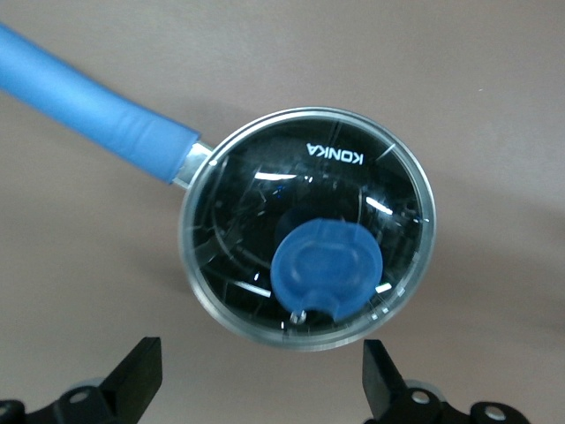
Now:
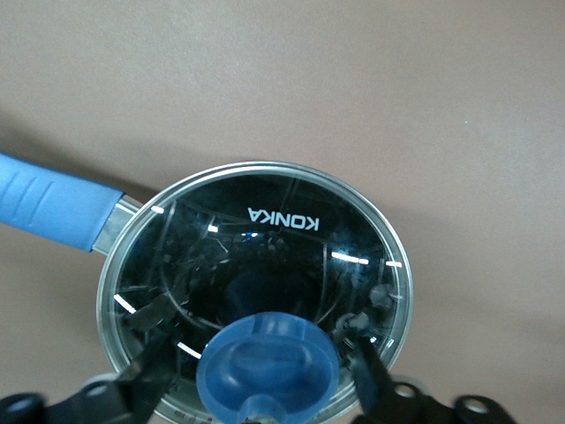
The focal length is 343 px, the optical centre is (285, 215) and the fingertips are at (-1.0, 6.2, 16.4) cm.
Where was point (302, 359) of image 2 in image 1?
[351, 261]
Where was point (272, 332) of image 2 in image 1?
[329, 236]
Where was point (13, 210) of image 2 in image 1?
[121, 142]
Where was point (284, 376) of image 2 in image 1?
[337, 275]
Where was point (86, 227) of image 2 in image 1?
[172, 160]
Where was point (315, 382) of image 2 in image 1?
[361, 280]
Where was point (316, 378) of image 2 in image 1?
[362, 277]
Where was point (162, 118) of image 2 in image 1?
[219, 81]
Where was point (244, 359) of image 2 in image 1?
[305, 260]
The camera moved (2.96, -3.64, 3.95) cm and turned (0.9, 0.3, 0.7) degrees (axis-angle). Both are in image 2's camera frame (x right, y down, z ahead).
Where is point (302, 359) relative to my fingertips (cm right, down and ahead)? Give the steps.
In image 1: (351, 261)
Lens distortion: small
Corrected for the turn = (351, 261) rotated by (-0.9, -0.3, -0.7) degrees = (350, 266)
Disparity in y = 266 − 359 = -93 px
Pixels from centre = 266 − 215 = 51 px
Depth = (focal length × move down − pixels from centre × move ahead) / disparity = (343 × (-3.64) − 51 × 3.95) / (-93) = (-1248.52 − 201.45) / (-93) = -1449.97 / (-93) = 15.6 cm
Right of the camera = (x − centre x) × depth / focal length = (302 − 285) × 15.6 / 343 = 0.8 cm
Down from the camera = (y − centre y) × depth / focal length = (359 − 215) × 15.6 / 343 = 6.5 cm
Offset = (right, down, depth) − fingertips = (0.8, 6.5, 15.6) − (-1.0, 6.2, 16.4) = (1.8, 0.3, -0.8) cm
Would the fingertips close on that exact spot? yes
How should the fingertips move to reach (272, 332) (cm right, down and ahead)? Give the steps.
In image 1: (329, 236)
Lens distortion: small
Corrected for the turn = (329, 236) rotated by (-0.9, -0.3, -0.7) degrees = (328, 241)
Disparity in y = 241 − 332 = -91 px
Pixels from centre = 241 − 215 = 26 px
Depth = (focal length × move down − pixels from centre × move ahead) / disparity = (343 × (-3.64) − 26 × 3.95) / (-91) = (-1248.52 − 102.7) / (-91) = -1351.22 / (-91) = 14.8 cm
Right of the camera = (x − centre x) × depth / focal length = (272 − 285) × 14.8 / 343 = -0.6 cm
Down from the camera = (y − centre y) × depth / focal length = (332 − 215) × 14.8 / 343 = 5.0 cm
Offset = (right, down, depth) − fingertips = (-0.6, 5.0, 14.8) − (-1.0, 6.2, 16.4) = (0.4, -1.2, -1.6) cm
Would the fingertips close on that exact spot? maybe
